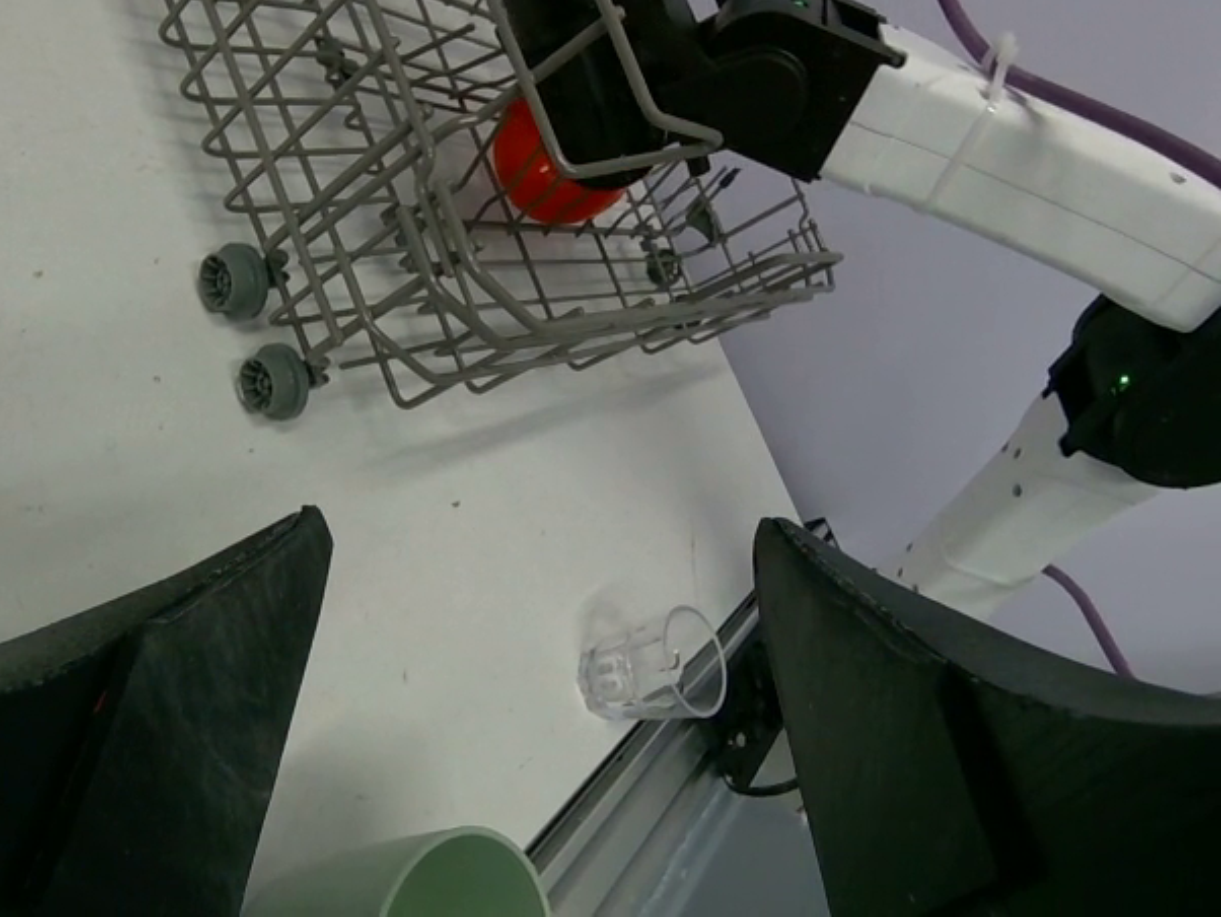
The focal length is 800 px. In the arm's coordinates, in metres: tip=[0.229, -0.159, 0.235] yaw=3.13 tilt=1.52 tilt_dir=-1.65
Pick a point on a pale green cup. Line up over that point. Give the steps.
Pale green cup: at (465, 871)
Going straight down, the gripper lands at: (74, 727)
Offset right in the image ≈ 0.110 m
Offset up in the image ≈ -0.040 m
Image right, in the arm's axes = (cos(yaw), sin(yaw)) = (cos(3.13), sin(3.13)) = (-1.000, 0.012)
Image up, in the arm's axes = (-sin(yaw), cos(yaw)) = (-0.012, -1.000)
Move = offset right × image right + offset up × image up = 0.110 × (-1.000, 0.012) + (-0.040) × (-0.012, -1.000) = (-0.110, 0.041) m
New position = tip + move = (0.229, -0.159) + (-0.110, 0.041) = (0.119, -0.118) m
Length of the move = √((-0.110)² + 0.041²) = 0.117 m
Lined up before the move (within 0.02 m)? 0.117 ≥ 0.02, so no
